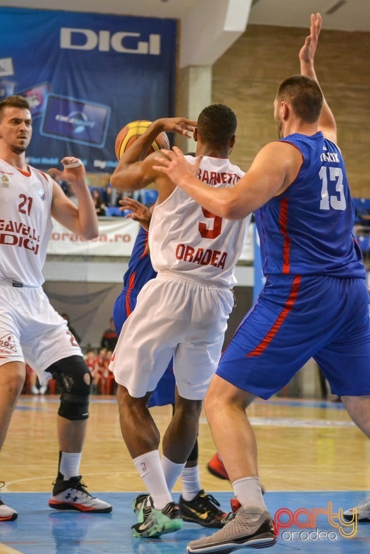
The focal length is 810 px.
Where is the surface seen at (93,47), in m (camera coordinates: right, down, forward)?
(-2.26, -5.69, 20.09)

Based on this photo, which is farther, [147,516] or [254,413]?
[254,413]

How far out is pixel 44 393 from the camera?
1812 centimetres

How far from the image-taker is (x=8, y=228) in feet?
16.6

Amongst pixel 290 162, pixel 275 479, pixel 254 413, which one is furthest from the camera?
pixel 254 413

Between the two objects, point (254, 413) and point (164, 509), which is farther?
point (254, 413)

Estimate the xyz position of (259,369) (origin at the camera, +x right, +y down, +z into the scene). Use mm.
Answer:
(341, 422, 3705)

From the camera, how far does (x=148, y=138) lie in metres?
4.43

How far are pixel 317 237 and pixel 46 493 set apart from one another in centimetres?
289

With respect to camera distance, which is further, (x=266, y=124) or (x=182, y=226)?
(x=266, y=124)

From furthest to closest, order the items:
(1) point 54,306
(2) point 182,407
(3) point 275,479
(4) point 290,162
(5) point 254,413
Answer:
(1) point 54,306 → (5) point 254,413 → (3) point 275,479 → (2) point 182,407 → (4) point 290,162

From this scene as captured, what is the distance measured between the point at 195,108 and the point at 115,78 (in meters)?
2.15

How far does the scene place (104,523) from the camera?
456cm

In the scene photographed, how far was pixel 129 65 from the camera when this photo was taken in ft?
66.4

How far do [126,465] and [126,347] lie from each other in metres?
3.21

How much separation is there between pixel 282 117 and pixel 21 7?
57.7 ft

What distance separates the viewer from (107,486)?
19.6 ft

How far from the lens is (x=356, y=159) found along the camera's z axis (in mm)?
21797

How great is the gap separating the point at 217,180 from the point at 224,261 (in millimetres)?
431

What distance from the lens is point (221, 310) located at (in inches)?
172

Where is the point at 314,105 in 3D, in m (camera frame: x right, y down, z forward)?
(0.63, -0.84, 3.96)

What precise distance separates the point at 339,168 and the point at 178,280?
3.31 ft

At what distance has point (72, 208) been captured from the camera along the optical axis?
5512 millimetres
